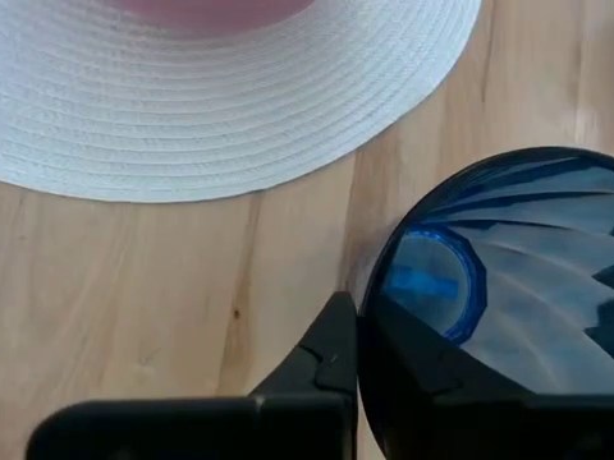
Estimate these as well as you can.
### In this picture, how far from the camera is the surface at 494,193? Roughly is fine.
Around 5 in.

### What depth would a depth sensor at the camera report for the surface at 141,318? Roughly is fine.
Around 7 in.

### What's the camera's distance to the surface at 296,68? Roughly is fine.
Around 7 in.

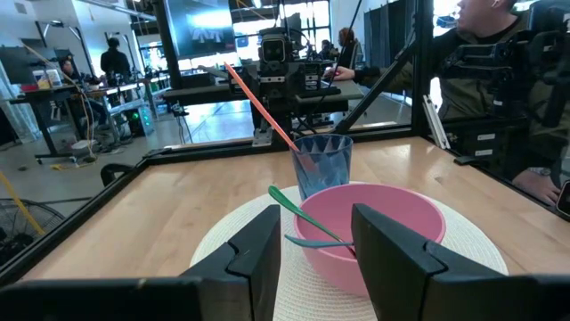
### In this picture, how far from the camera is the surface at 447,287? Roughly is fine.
Around 2 in.

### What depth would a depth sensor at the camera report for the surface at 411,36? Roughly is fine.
Around 27 in.

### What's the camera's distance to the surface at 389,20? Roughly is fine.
Around 145 in.

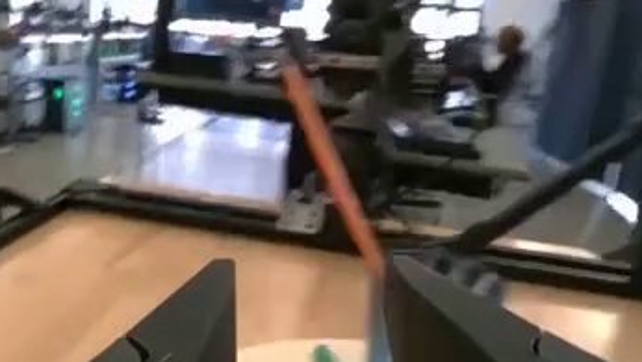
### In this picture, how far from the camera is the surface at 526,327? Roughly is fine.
Around 3 in.

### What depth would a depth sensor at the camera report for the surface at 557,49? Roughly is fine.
Around 173 in.

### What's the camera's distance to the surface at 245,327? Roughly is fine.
Around 21 in.

